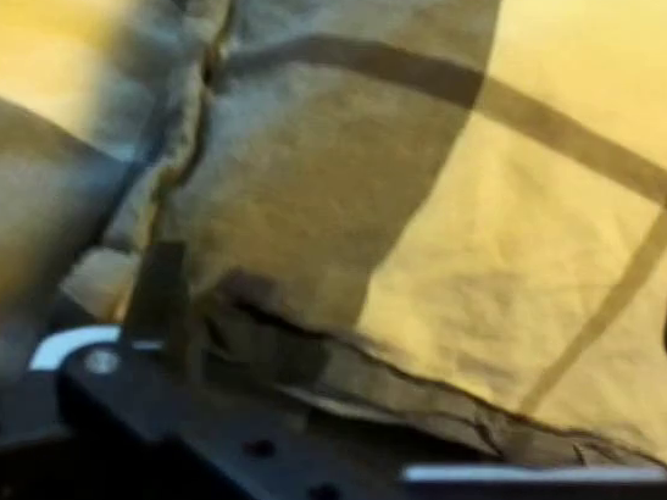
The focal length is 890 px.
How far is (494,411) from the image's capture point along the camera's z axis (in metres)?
0.220

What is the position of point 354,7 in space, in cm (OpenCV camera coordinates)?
(0.5, -6.0, 21.7)

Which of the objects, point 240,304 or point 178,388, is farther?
point 240,304

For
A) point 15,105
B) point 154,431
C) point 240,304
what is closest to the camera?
point 154,431

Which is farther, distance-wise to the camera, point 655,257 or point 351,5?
point 655,257

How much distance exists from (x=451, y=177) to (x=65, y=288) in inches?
3.65

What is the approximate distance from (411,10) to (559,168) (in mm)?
53

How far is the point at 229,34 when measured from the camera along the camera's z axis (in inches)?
8.98

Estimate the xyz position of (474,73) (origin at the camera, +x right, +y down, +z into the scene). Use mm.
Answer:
(34, -43, 216)

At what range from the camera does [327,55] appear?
0.692 feet

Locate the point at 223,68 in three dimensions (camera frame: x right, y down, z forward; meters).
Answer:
(-0.028, -0.045, 0.220)

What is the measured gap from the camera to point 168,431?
0.096 meters

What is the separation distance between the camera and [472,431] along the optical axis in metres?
0.221

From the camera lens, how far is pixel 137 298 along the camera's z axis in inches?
5.29

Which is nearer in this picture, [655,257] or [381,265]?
[381,265]

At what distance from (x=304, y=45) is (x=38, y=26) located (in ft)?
0.343

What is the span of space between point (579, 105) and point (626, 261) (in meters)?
0.041

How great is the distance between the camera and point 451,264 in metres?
0.212

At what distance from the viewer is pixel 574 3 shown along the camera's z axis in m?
0.230

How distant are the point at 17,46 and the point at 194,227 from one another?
10.9cm

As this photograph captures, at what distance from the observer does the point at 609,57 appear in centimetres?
23.1

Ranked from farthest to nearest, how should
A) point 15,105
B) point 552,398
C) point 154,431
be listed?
point 15,105, point 552,398, point 154,431

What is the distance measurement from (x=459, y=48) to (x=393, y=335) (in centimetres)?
7.1
